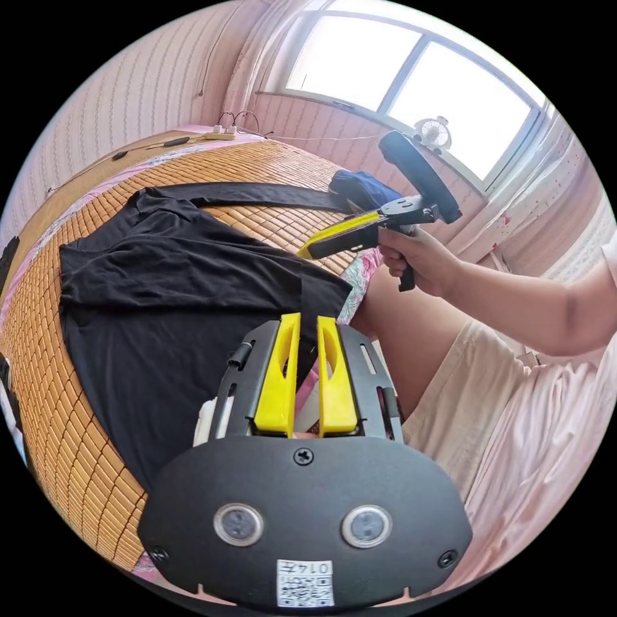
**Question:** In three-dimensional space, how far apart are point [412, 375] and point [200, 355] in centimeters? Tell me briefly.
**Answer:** Just about 32.4 cm.

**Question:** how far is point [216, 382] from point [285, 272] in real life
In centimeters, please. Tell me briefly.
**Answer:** Roughly 18.5 cm in a straight line.

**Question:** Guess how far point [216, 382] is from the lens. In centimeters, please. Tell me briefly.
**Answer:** Looks like 19.3 cm.

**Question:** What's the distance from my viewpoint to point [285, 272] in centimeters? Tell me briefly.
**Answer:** Looks like 27.6 cm.

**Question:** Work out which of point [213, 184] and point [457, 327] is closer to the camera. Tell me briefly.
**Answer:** Point [457, 327] is nearer.

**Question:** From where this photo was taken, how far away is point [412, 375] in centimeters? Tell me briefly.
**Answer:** I'd say 27.0 cm.

